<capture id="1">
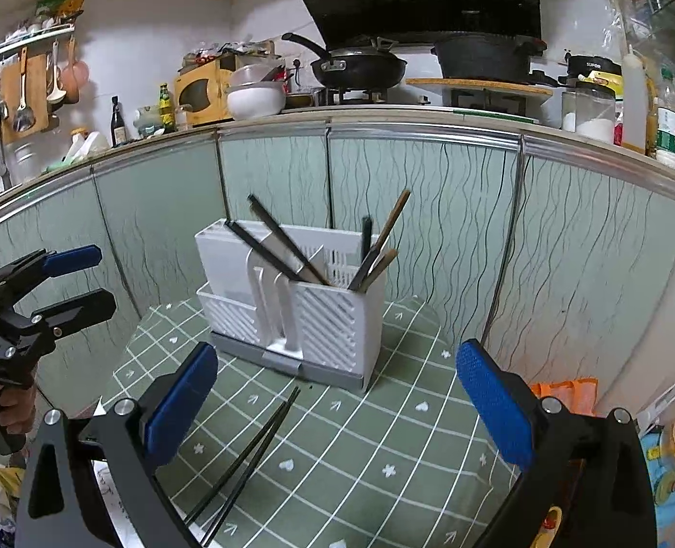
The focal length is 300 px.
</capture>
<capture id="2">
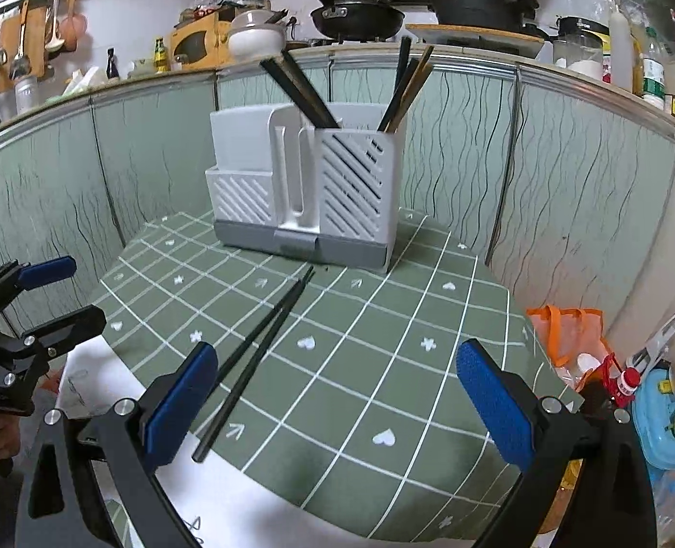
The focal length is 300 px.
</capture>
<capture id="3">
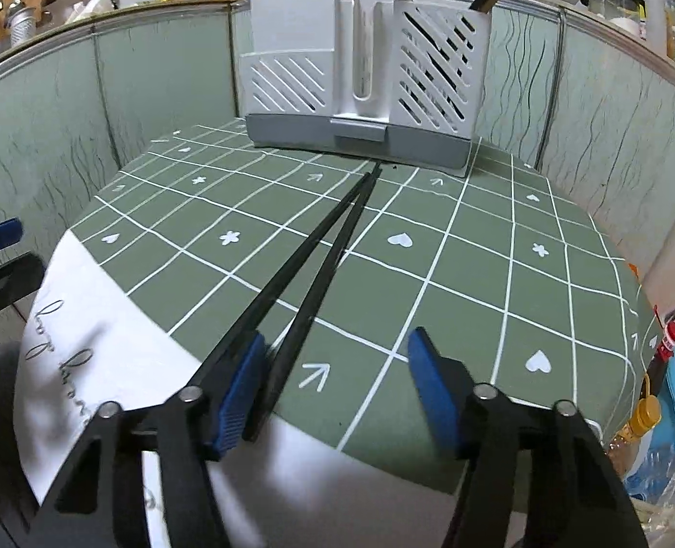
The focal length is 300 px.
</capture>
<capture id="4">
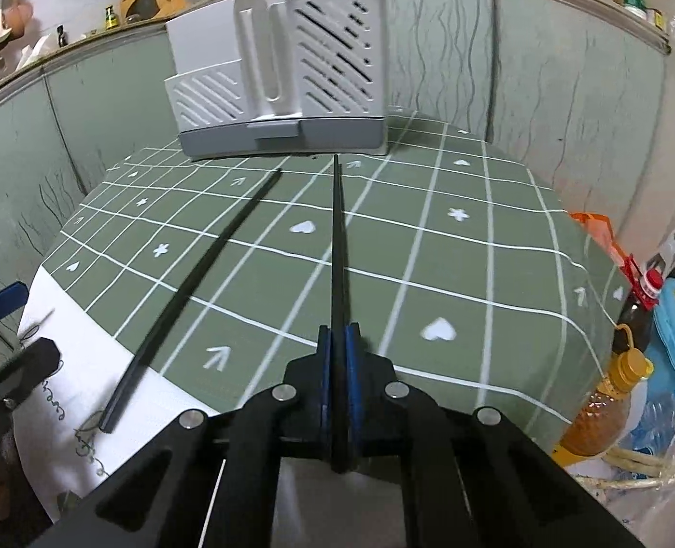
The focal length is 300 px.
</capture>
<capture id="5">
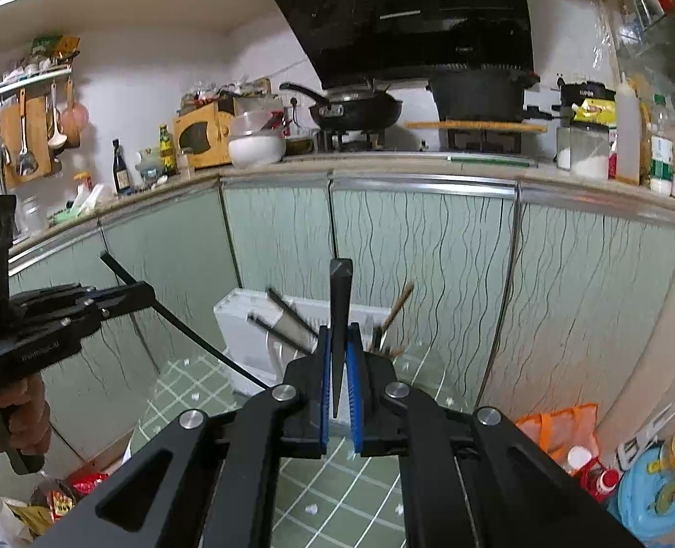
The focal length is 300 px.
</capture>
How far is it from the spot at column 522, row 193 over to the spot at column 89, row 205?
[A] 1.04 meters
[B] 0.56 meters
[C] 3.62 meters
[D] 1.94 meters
A
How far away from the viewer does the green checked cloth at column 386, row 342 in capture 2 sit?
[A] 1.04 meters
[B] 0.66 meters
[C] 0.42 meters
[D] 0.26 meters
D
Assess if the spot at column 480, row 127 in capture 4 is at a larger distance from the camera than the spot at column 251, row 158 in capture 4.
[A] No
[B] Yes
B
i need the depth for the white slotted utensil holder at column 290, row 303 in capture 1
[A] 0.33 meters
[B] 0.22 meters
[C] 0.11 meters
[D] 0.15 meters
A
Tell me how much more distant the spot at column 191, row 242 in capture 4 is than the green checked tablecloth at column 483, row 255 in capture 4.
0.03 meters
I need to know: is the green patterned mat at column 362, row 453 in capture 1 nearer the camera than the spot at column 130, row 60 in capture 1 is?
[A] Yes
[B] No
A
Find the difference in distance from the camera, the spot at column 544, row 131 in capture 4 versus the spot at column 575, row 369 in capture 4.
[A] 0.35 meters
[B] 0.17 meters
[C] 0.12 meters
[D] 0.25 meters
A
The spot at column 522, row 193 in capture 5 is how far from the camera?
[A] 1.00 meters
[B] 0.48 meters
B
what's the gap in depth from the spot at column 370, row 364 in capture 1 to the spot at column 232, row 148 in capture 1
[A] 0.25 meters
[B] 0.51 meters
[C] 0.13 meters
B
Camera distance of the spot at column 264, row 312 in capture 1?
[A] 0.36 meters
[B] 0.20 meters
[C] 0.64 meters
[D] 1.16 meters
A
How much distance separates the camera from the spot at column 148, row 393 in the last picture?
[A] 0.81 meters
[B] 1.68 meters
A
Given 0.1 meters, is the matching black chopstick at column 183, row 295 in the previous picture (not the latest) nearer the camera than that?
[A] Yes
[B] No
B
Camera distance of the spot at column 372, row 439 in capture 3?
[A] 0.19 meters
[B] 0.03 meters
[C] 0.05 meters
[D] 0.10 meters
D
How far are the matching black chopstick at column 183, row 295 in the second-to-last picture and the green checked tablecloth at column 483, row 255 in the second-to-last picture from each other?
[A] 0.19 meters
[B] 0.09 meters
A
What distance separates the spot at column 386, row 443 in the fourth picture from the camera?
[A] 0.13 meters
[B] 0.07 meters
B
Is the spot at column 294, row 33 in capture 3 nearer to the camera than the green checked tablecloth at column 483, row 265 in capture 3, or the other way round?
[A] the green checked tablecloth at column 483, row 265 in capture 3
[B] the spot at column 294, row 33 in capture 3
A
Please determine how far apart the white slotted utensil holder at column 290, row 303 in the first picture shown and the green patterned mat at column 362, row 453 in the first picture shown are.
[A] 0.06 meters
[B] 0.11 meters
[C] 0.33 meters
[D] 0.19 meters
D
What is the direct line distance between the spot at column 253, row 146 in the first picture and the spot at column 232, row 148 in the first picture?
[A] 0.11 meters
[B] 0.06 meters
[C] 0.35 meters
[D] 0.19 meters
A
